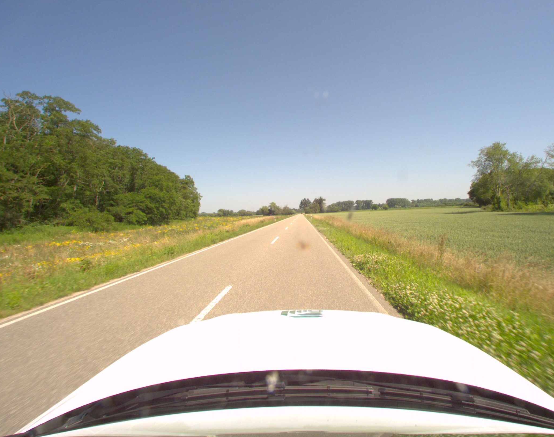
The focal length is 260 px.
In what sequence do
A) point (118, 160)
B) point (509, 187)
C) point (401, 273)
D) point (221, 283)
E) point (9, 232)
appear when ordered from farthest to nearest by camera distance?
point (509, 187), point (118, 160), point (9, 232), point (221, 283), point (401, 273)

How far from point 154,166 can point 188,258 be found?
66204mm

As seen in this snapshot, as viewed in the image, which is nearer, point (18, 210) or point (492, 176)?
point (18, 210)

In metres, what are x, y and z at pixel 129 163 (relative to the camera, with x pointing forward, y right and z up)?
(58.98, -31.67, 11.91)

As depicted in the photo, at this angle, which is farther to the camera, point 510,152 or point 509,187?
point 509,187

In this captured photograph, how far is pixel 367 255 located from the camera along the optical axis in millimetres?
7456

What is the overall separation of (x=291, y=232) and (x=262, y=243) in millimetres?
7394

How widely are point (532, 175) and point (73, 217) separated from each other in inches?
3931

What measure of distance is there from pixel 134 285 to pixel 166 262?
125 inches

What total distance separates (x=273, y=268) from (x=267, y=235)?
1146 cm

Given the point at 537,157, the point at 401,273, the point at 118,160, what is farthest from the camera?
the point at 537,157

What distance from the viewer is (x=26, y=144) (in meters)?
36.9

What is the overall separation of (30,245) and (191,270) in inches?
1112

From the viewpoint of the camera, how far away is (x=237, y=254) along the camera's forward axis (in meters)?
10.0

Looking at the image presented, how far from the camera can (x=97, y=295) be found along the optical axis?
18.2ft

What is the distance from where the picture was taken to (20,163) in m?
33.6

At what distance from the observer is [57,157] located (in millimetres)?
36998

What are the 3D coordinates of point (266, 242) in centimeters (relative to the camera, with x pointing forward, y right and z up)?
(1444, -51, -127)

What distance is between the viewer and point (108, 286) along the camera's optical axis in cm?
620

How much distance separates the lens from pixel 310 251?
1026 cm

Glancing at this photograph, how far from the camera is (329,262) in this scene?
7928mm

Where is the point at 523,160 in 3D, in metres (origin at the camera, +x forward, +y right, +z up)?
(63.86, 66.05, 15.30)

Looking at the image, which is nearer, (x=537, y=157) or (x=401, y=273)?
(x=401, y=273)
